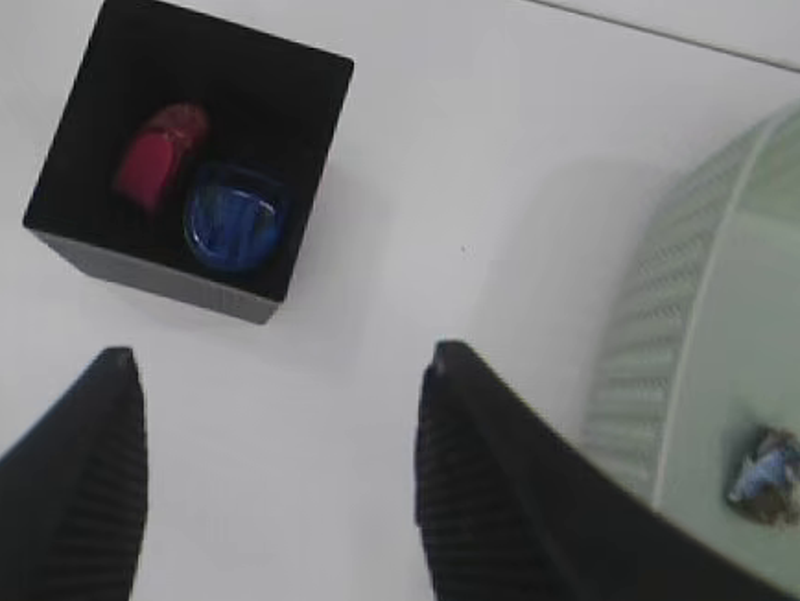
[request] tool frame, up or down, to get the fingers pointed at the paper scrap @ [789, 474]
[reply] Down
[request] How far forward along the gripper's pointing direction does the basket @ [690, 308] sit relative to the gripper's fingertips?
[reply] Approx. 11.1 cm
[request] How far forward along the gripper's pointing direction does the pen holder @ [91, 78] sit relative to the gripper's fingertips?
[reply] Approx. 13.4 cm
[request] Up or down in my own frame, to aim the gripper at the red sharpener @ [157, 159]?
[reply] Down
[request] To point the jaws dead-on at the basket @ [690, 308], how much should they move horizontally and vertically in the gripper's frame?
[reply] 11.6 cm right, 6.3 cm down
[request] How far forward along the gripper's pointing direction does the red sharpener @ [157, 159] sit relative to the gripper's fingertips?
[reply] Approx. 16.2 cm
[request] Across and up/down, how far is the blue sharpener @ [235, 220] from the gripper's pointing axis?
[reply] 1.2 cm left, 7.0 cm down
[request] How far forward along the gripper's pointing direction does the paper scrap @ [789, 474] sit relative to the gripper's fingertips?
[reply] Approx. 13.7 cm
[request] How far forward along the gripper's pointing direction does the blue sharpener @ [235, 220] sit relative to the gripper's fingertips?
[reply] Approx. 18.2 cm
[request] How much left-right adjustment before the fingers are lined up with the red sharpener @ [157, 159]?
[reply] 3.5 cm left
